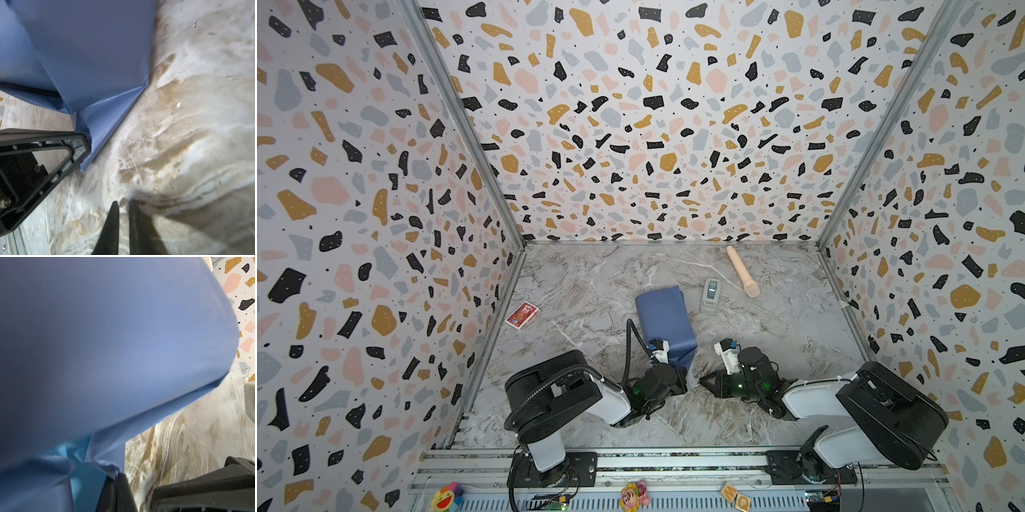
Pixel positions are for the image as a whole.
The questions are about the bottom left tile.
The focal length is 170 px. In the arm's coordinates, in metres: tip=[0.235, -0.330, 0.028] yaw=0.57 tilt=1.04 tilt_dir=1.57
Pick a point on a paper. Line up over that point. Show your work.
Paper: at (109, 464)
Going straight down, the gripper lands at: (98, 483)
Error right in the image ≈ 0.000 m
Error up in the image ≈ 0.011 m
Image right, in the arm's axes = (cos(yaw), sin(yaw)) = (cos(0.57), sin(0.57)) = (0.842, 0.540)
Image up, in the arm's axes = (-sin(yaw), cos(yaw)) = (-0.540, 0.842)
Move = error right × image right + error up × image up = 0.000 × (0.842, 0.540) + 0.011 × (-0.540, 0.842) = (-0.006, 0.009) m
Goal = tip + move = (0.235, -0.330) + (-0.006, 0.009) = (0.229, -0.321) m
Distance to move = √((-0.006)² + 0.009²) = 0.011 m
Lined up before moving (within 0.02 m)? 0.011 < 0.02, so yes
